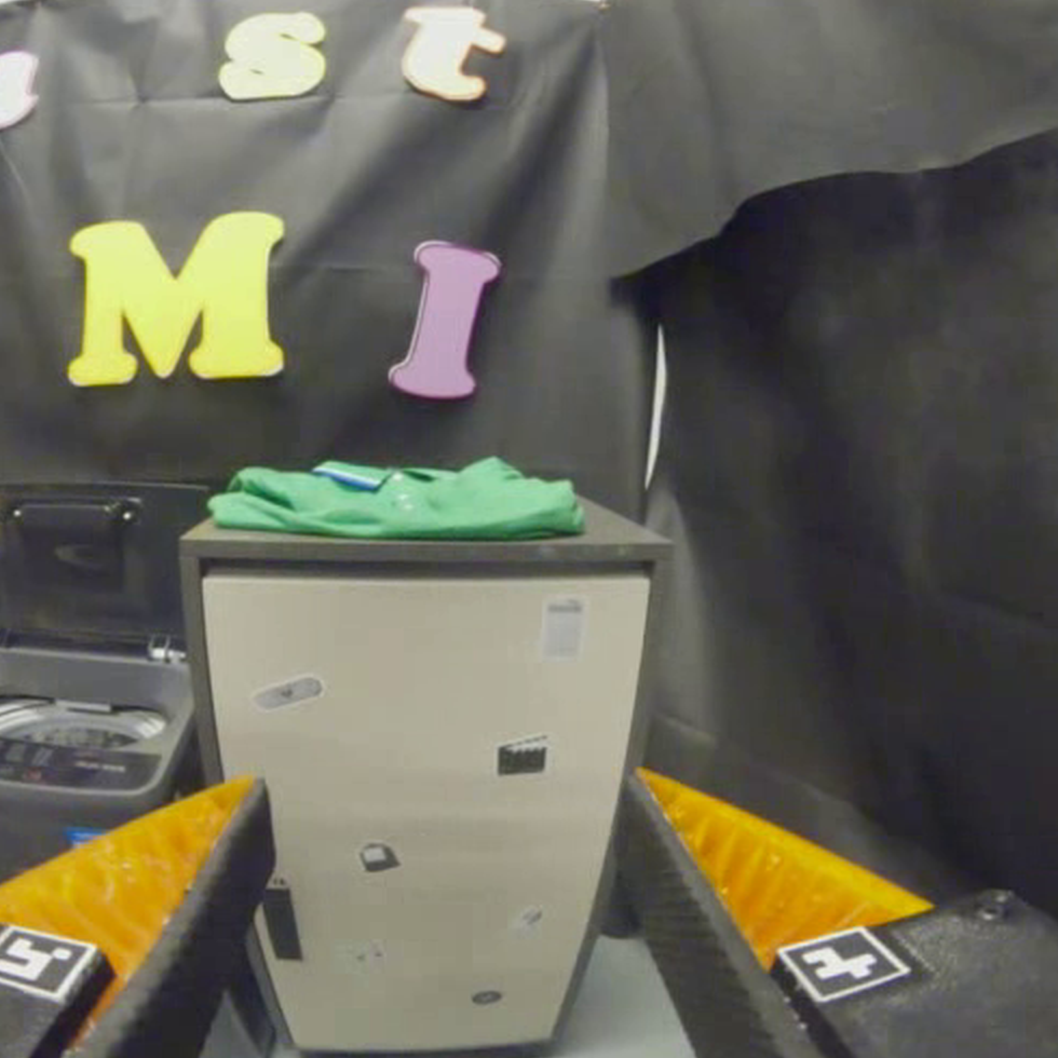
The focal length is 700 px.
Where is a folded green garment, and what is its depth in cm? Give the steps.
Position in the image: (398, 499)
Edges: (210, 499), (579, 499)
Span in pixels = 579 − 210 = 369 px
Real span ≈ 31.8 cm
Distance from the camera = focal length × real span / span in pixels = 700 × 31.8 / 369 = 60.3 cm
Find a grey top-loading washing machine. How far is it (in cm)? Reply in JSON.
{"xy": [22, 761], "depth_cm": 51.1}
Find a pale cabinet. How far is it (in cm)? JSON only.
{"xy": [422, 789], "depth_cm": 56.5}
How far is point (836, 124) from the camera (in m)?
0.558
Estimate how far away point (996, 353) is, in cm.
47.9
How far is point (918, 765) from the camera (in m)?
0.589
